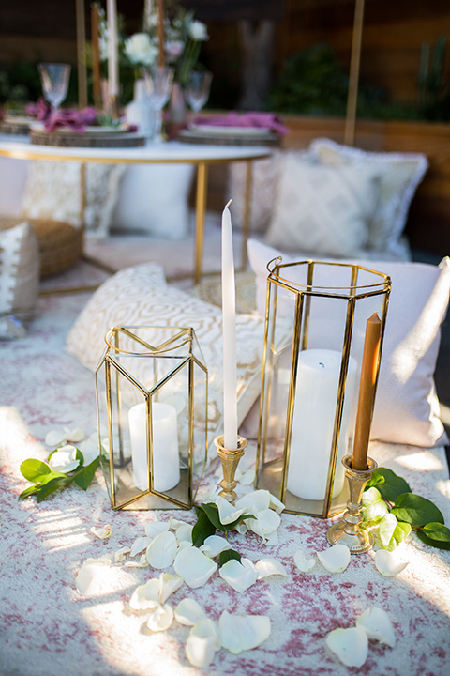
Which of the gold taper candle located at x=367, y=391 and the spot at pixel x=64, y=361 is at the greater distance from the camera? The spot at pixel x=64, y=361.
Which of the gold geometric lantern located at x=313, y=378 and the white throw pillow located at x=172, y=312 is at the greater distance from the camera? The white throw pillow.
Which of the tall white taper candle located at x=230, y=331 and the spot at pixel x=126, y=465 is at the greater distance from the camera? The spot at pixel x=126, y=465.
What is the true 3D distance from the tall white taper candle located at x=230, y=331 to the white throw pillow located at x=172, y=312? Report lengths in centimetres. 36.4 centimetres.
